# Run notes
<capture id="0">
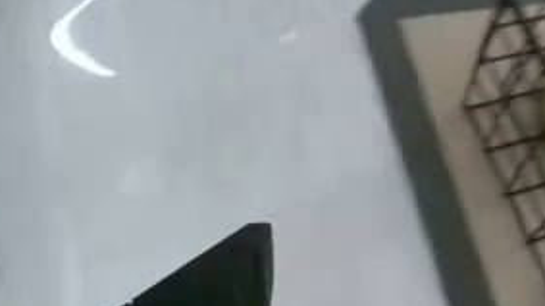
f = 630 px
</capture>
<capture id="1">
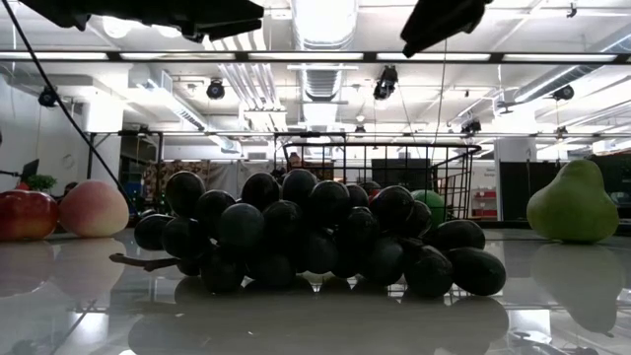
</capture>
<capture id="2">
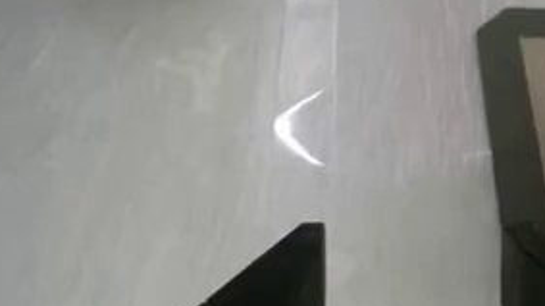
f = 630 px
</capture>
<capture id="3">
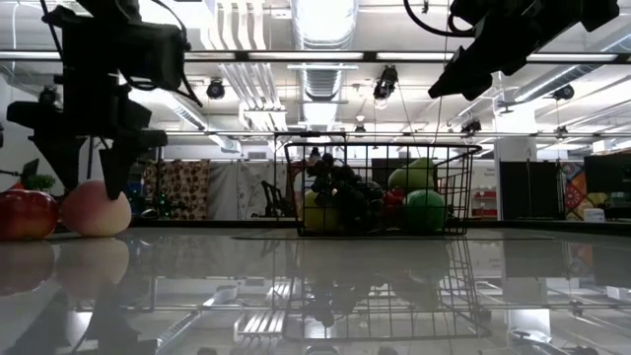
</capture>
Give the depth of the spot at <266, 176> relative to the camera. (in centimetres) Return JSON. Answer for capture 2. {"answer_cm": 32.0}
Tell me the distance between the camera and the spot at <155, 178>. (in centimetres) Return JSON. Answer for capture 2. {"answer_cm": 32.9}
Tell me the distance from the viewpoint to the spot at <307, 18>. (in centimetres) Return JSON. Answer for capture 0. {"answer_cm": 36.9}
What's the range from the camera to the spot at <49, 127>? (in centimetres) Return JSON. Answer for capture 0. {"answer_cm": 33.0}
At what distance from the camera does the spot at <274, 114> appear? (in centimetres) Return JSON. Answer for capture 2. {"answer_cm": 34.2}
